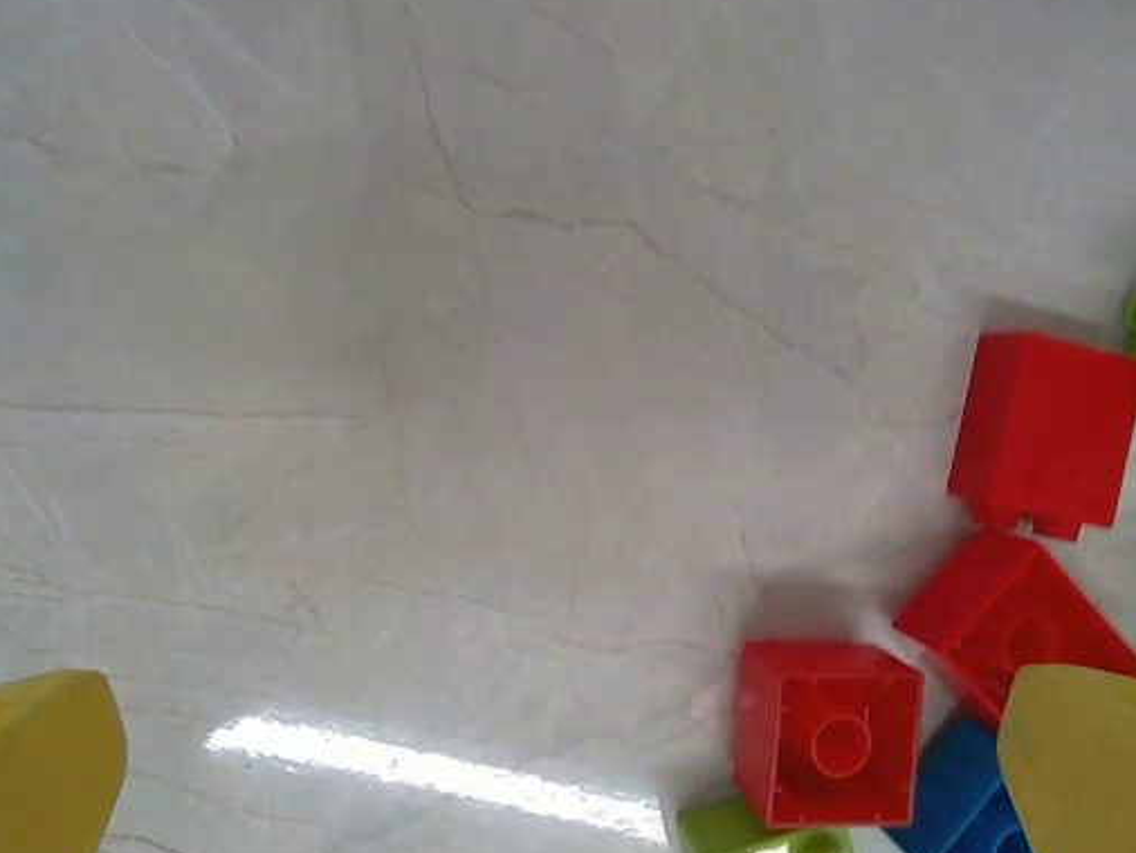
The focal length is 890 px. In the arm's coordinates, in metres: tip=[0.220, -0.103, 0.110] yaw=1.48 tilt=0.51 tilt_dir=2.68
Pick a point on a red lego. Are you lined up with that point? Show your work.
Red lego: pixel (825, 732)
Going straight down, the gripper lands at: (469, 557)
Gap right in the picture ≈ 0.069 m
Gap up in the picture ≈ -0.035 m
Picture right, in the arm's axes = (cos(yaw), sin(yaw)) = (cos(1.48), sin(1.48)) = (0.091, 0.996)
Picture up, in the arm's axes = (-sin(yaw), cos(yaw)) = (-0.996, 0.091)
Move = gap right × picture right + gap up × picture up = 0.069 × (0.091, 0.996) + (-0.035) × (-0.996, 0.091) = (0.041, 0.066) m
Target = tip + move = (0.220, -0.103) + (0.041, 0.066) = (0.261, -0.037) m
Length of the move = √(0.041² + 0.066²) = 0.078 m
Lined up (within 0.02 m)? 0.078 ≥ 0.02, so no
